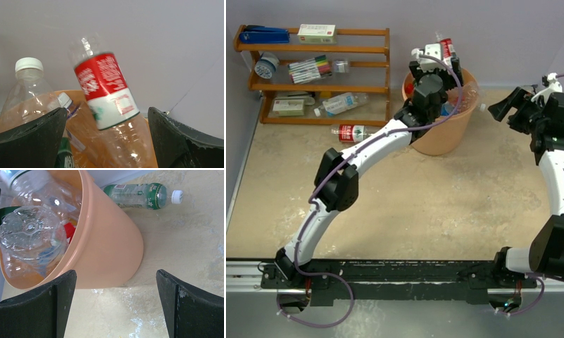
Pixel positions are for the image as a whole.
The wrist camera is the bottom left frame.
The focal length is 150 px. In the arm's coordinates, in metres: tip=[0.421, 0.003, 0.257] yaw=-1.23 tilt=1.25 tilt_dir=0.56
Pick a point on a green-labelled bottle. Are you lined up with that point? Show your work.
Green-labelled bottle: pixel (141, 195)
Spot straight below the gripper: (174, 288)
Offset right in the image ≈ -0.039 m
Offset up in the image ≈ 0.223 m
Image right, in the arm's axes = (cos(yaw), sin(yaw)) = (cos(-1.23), sin(-1.23)) = (0.334, -0.942)
Image up, in the arm's axes = (-sin(yaw), cos(yaw)) = (0.942, 0.334)
Move = offset right · image right + offset up · image up = -0.039 · (0.334, -0.942) + 0.223 · (0.942, 0.334) = (0.197, 0.111) m
New position = tip + move = (0.421, 0.003) + (0.197, 0.111) = (0.618, 0.114) m
Distance to move = √(0.197² + 0.111²) = 0.226 m
Lined up (within 0.02 m)? 0.226 ≥ 0.02, so no
